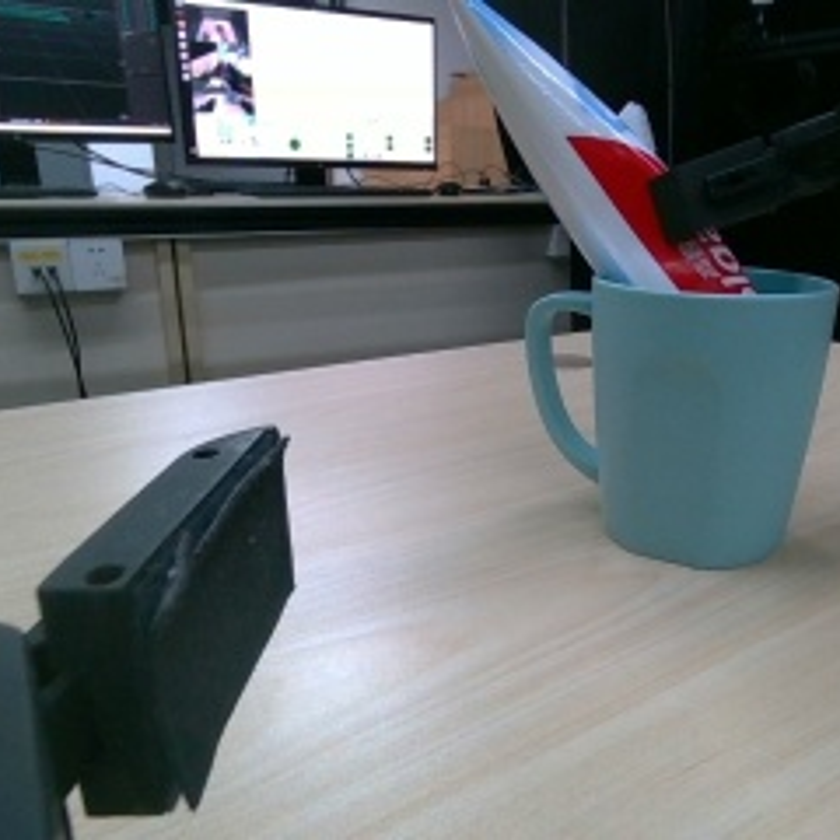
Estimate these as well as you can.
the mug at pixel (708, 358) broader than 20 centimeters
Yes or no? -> No.
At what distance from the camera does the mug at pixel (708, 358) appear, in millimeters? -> The mug at pixel (708, 358) sits 250 millimeters from the camera.
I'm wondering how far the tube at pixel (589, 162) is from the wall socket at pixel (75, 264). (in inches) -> Measured point to point, the wall socket at pixel (75, 264) and the tube at pixel (589, 162) are 50 inches apart.
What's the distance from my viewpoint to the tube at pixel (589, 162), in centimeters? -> The distance between the lens and the tube at pixel (589, 162) is 26 centimeters.
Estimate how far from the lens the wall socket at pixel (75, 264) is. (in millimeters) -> The estimated depth of the wall socket at pixel (75, 264) from the camera is 1272 millimeters.
